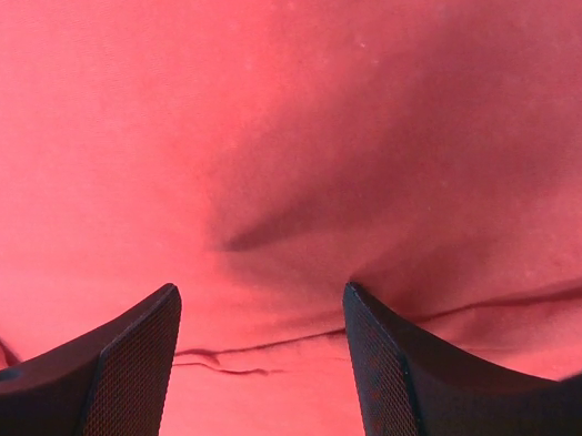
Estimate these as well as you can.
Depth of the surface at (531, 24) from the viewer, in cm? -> Its depth is about 9.3 centimeters.
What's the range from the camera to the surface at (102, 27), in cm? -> Roughly 12.7 centimeters from the viewpoint.
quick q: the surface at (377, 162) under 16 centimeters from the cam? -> yes
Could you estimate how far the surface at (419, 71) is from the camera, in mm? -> Around 104 millimeters.
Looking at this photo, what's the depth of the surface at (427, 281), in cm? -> Close to 13.5 centimeters.
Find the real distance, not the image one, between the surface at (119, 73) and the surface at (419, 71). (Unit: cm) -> 8.8 centimeters
